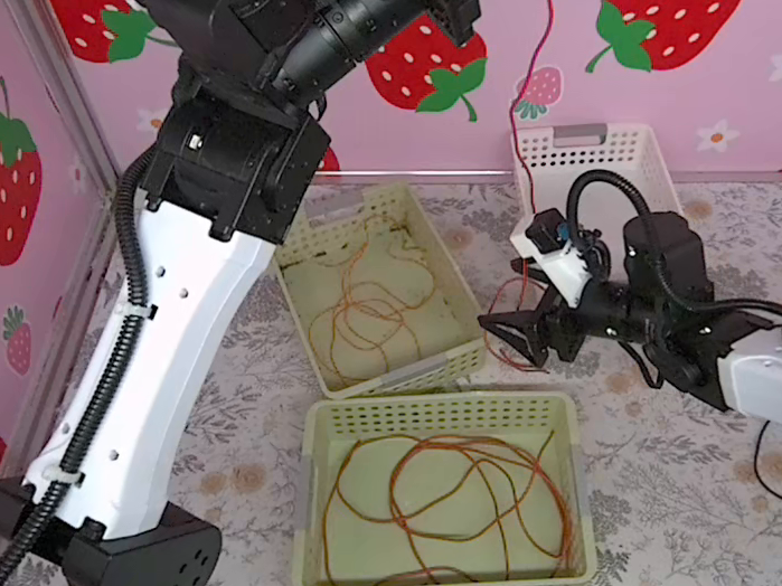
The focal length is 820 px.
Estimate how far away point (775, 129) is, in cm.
120.8
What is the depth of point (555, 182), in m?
1.226
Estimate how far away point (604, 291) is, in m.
0.774
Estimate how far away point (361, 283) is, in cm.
111.9
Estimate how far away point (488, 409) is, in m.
0.924
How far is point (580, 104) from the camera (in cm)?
117.2
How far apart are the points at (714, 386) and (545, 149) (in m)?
0.609
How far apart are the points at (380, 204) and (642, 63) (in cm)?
40.8
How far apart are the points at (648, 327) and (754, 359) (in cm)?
12.7
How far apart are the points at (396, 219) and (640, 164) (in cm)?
38.3
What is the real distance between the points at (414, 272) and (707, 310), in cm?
48.6
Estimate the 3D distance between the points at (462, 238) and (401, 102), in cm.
21.4
